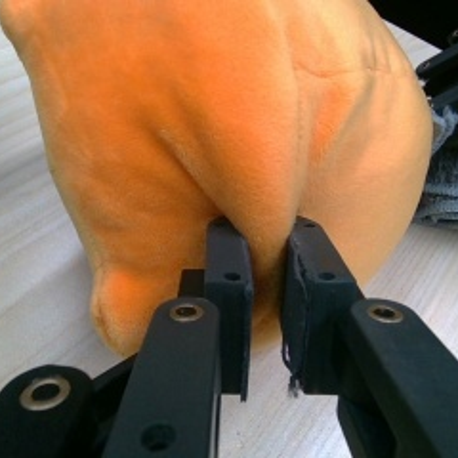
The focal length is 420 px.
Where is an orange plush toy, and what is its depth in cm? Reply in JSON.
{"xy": [222, 124], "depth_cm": 10.0}
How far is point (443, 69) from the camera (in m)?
0.200
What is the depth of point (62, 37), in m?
0.090
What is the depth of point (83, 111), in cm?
9.2
